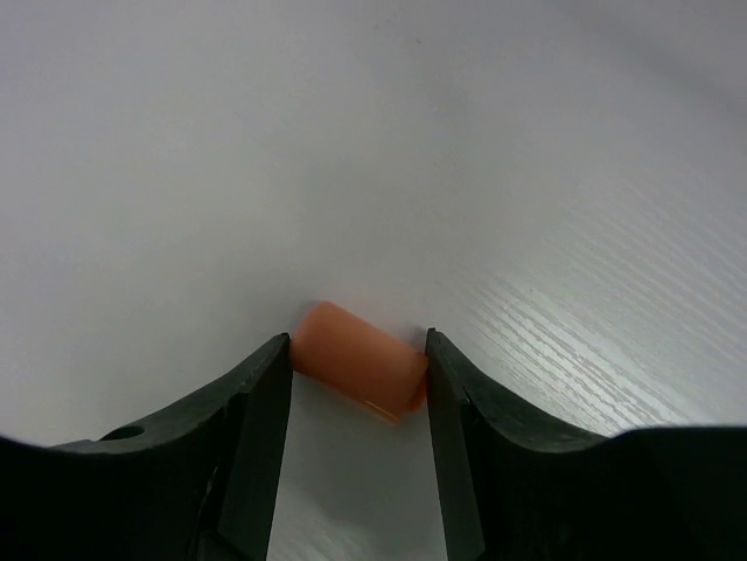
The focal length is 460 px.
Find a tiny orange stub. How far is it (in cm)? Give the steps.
Location: (339, 350)
Endpoints: (345, 394), (378, 329)
Size in pixels = √((378 − 345)² + (394 − 329)²) = 73 px
Real size ≈ 2.1 cm
Distance = focal length × real size / size in pixels = 460 × 2.1 / 73 = 13.2 cm
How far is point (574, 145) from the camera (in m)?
0.15
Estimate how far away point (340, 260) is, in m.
0.15
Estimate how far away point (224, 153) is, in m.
0.16
